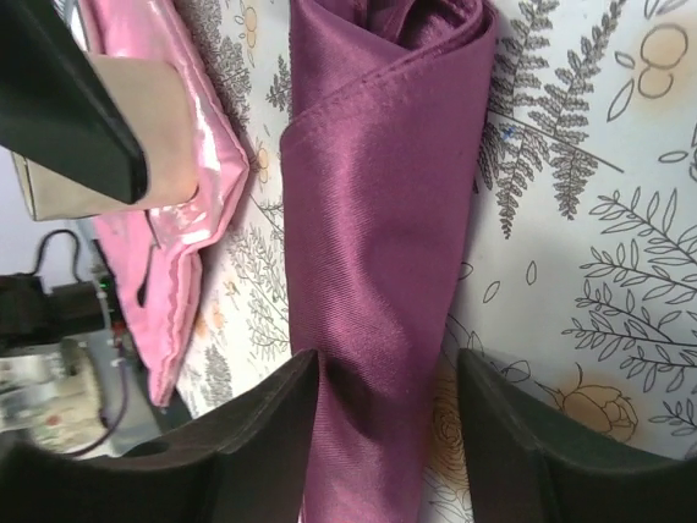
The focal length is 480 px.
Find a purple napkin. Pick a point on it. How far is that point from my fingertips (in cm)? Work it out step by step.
Where the fingertips would meet: at (387, 360), depth ~ 14.9 cm
Purple napkin: at (389, 76), depth ~ 11.1 cm
Ahead = object depth - fingertip depth = 11.1 - 14.9 = -3.8 cm
Right of the fingertips ~ 0.1 cm
Down from the fingertips ~ -7.1 cm
Total distance = sqrt(ahead**2 + right**2 + down**2) = sqrt((-3.8)**2 + 0.1**2 + (-7.1)**2) = 8.1 cm
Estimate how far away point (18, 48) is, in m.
0.099
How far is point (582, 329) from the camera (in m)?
0.120
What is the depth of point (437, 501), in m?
0.179
